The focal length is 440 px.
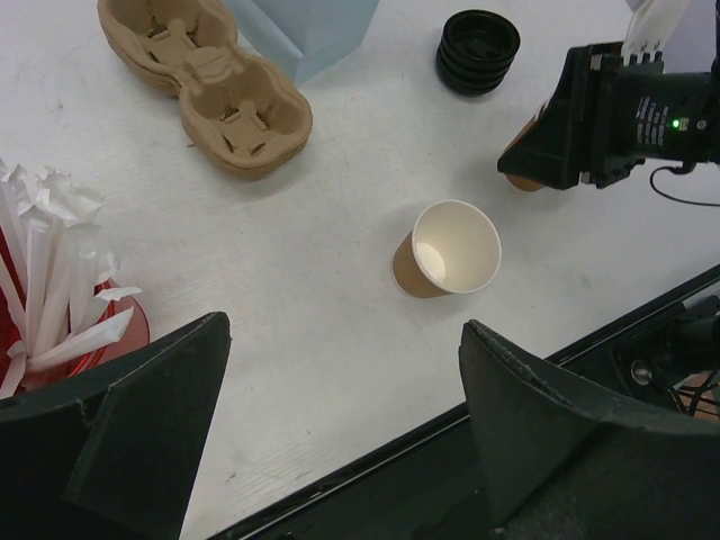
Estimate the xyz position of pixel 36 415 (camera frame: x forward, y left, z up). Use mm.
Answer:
(65, 48, -21)

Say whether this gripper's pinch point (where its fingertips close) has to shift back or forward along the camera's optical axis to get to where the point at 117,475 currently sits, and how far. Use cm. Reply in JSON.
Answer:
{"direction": "back", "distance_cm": 6.7}

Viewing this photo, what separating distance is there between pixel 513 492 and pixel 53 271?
0.242 m

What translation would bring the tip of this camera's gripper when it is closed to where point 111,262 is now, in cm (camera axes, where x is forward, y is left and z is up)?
(6.1, 11.3, 2.3)

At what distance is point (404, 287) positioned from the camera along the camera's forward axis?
46.0 centimetres

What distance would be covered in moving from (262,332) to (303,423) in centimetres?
9.3

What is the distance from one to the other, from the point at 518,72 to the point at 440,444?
1.591ft

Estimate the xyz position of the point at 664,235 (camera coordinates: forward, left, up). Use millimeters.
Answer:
(593, -416, 53)

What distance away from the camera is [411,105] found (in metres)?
0.528

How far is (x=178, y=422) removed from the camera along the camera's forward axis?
10.9 centimetres

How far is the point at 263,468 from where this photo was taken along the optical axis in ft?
1.282

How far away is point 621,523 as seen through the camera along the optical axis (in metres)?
0.061

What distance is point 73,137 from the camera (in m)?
0.412

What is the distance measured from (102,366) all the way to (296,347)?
1.084 ft

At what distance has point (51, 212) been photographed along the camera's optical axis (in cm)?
18.8

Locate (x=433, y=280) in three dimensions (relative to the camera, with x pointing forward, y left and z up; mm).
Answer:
(382, -65, -5)

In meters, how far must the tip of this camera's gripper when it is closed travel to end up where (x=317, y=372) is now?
0.287

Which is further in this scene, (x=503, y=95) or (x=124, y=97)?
(x=503, y=95)

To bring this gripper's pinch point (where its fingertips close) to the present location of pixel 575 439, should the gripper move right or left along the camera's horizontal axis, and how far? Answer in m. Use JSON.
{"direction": "right", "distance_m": 0.039}

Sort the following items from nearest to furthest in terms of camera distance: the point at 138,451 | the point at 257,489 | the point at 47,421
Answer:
1. the point at 47,421
2. the point at 138,451
3. the point at 257,489

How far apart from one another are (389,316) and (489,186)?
210 millimetres

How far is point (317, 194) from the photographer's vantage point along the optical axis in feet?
1.533

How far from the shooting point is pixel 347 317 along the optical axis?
0.444 metres

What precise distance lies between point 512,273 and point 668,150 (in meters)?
0.237

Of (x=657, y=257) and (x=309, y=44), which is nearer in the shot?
(x=309, y=44)

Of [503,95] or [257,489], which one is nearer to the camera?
[257,489]

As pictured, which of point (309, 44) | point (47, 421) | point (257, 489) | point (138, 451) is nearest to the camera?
point (47, 421)
